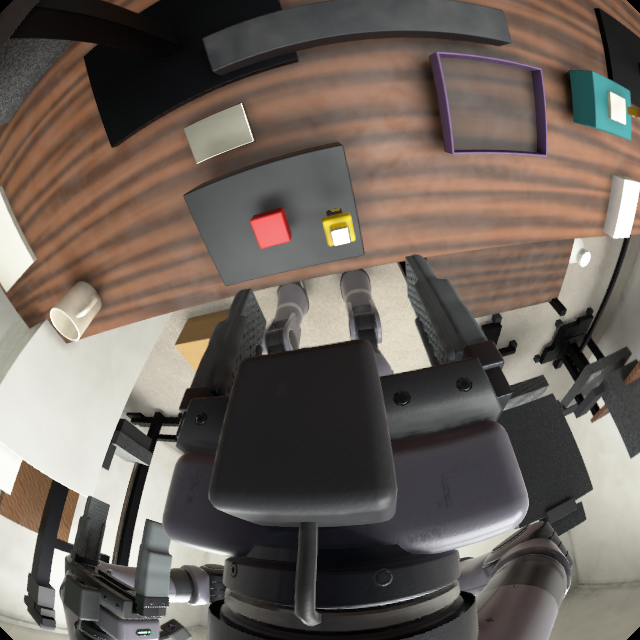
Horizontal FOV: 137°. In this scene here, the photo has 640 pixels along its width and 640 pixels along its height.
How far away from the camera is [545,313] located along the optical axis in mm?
1418

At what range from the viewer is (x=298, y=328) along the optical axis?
1.015m

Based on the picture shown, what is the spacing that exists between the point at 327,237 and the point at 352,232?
0.021 m

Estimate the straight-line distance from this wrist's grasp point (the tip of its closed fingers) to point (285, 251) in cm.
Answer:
16.0

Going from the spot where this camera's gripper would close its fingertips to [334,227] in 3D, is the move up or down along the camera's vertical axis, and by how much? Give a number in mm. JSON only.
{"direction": "up", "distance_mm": 55}

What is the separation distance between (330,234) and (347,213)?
0.89 inches

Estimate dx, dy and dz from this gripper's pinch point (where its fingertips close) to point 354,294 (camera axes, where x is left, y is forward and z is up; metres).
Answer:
(-0.126, 0.861, 0.081)

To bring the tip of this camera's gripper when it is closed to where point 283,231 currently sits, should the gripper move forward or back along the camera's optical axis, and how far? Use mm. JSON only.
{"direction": "forward", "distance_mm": 97}

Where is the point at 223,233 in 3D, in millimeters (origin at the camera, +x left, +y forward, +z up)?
(110, 280, 99)

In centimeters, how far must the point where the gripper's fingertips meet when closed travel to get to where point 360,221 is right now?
23.6

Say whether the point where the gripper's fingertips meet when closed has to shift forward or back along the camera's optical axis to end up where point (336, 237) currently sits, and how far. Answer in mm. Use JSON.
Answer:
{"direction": "forward", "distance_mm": 45}

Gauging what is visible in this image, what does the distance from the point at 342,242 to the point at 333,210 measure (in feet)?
0.164

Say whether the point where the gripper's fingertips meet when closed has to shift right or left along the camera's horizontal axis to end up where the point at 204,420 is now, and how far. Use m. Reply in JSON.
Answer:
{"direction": "left", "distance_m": 0.043}

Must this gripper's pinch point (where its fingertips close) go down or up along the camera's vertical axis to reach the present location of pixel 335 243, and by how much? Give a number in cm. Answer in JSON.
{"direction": "up", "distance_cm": 4.3}

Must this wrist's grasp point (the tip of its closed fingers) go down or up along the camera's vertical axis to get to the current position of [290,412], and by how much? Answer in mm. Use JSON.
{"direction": "down", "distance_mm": 34}

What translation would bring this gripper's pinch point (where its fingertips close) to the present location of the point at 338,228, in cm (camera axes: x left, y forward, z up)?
(-0.8, 4.1, 5.4)

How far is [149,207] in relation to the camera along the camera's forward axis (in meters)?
0.323

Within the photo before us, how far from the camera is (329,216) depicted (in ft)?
0.690

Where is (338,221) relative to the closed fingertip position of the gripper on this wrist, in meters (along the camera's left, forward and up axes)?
(-0.008, 0.048, 0.062)

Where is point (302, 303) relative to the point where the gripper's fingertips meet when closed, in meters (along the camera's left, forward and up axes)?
(0.081, 0.976, 0.053)
